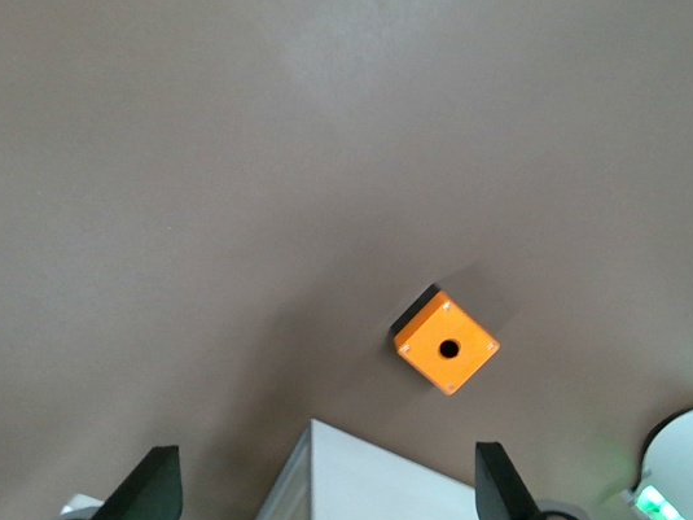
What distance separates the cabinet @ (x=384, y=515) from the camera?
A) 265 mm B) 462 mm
B
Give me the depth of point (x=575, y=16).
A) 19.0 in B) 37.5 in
A
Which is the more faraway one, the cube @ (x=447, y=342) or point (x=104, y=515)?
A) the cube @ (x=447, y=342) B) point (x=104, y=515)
A
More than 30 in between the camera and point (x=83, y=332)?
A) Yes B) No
B
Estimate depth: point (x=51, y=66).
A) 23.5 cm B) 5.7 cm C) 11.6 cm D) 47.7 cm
D
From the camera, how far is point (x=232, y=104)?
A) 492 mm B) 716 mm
A
